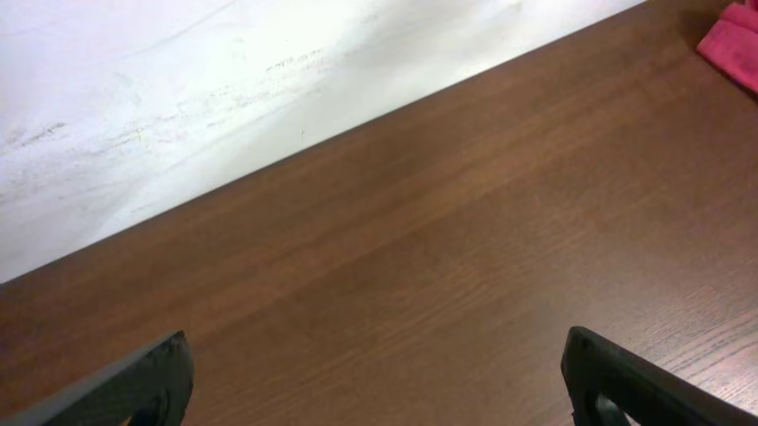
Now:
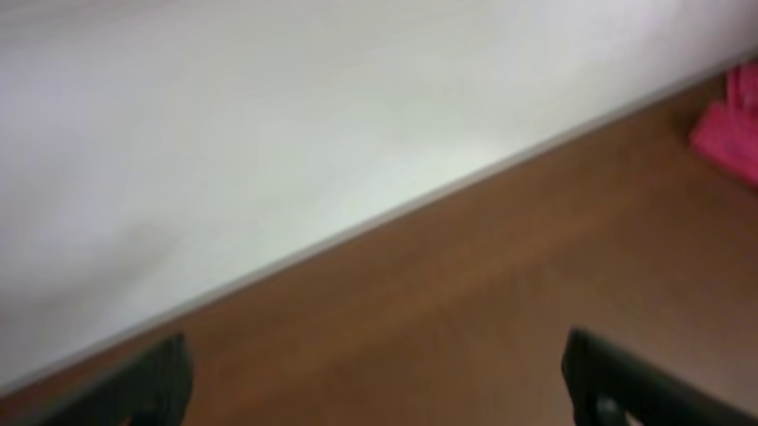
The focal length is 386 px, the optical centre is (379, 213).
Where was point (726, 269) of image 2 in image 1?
[714, 192]
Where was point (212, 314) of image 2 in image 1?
[155, 240]
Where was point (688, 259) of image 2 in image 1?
[678, 181]
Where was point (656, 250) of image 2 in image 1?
[647, 171]
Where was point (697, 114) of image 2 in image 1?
[706, 19]
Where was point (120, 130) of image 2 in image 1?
out of view
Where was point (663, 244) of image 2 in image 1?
[655, 165]
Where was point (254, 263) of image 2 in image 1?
[199, 182]
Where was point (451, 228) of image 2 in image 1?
[429, 144]
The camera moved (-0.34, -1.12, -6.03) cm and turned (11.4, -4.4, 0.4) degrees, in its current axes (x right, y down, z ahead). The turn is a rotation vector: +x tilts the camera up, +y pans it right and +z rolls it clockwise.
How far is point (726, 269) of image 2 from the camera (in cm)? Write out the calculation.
Match in image 1: (714, 192)
Lens distortion: small
With the camera's turn undone = (714, 192) rotated by (-11.4, 4.4, -0.4) degrees = (773, 268)
Disparity in x = 773 - 726 = 47 px
Pixels from centre = 773 - 379 = 394 px
Depth = (focal length * move right - pixels from centre * move ahead) / disparity = (386 * (-0.34) - 394 * (-6.03)) / 47 = (-131.24 - (-2375.82)) / 47 = 2244.58 / 47 = 47.8 cm
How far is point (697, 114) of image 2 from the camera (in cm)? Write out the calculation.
Match in image 1: (706, 19)
Lens distortion: small
With the camera's turn undone = (706, 19) rotated by (-11.4, 4.4, -0.4) degrees = (730, 96)
Disparity in x = 730 - 697 = 33 px
Pixels from centre = 730 - 379 = 351 px
Depth = (focal length * move right - pixels from centre * move ahead) / disparity = (386 * (-0.34) - 351 * (-6.03)) / 33 = (-131.24 - (-2116.53)) / 33 = 1985.29 / 33 = 60.2 cm
